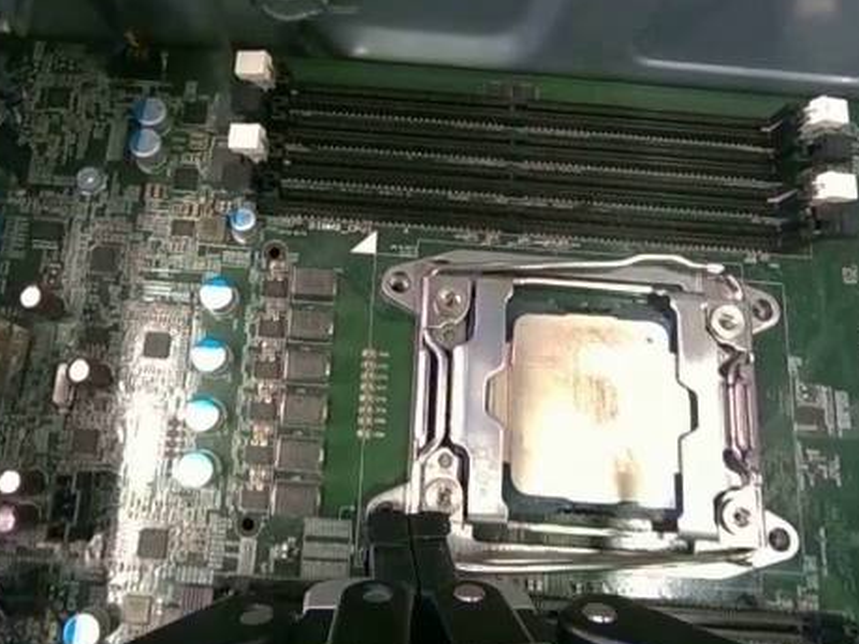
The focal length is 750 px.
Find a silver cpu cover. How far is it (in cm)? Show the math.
Location: (584, 418)
Endpoints: (415, 409), (757, 418)
Apparent span = sqrt((757 - 415)^2 + (418 - 409)^2) = 342 px
Physical span ≈ 8.3 cm
Depth = focal length * physical span / apparent span = 750 * 8.3 / 342 = 18.2 cm
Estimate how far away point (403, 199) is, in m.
0.192
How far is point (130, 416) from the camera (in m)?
0.178
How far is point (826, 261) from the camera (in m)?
0.195
